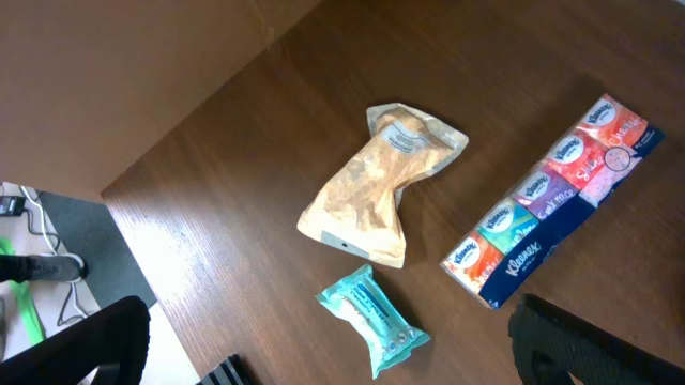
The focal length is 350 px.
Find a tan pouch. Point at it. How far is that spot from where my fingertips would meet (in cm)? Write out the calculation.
Where the fingertips would meet: at (339, 316), depth ≈ 9.5 cm
Tan pouch: at (348, 219), depth ≈ 44.8 cm
Forward = object depth - fingertip depth = 44.8 - 9.5 = 35.3 cm
Right of the fingertips ≈ 0.7 cm
Down from the fingertips ≈ 0.0 cm
Distance = √(forward² + right² + down²) = √(35.3² + 0.7² + 0.0²) = 35.3 cm
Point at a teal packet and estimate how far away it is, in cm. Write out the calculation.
Location: (355, 299)
Edge pixels: (345, 278), (403, 360)
Span in the image = √((403 - 345)² + (360 - 278)²) = 100 px
Real span ≈ 11.3 cm
Distance from the camera = focal length × real span / span in the image = 350 × 11.3 / 100 = 39.6 cm
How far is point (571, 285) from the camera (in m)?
0.396
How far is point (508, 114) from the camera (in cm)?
45.9
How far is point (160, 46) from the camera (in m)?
0.453
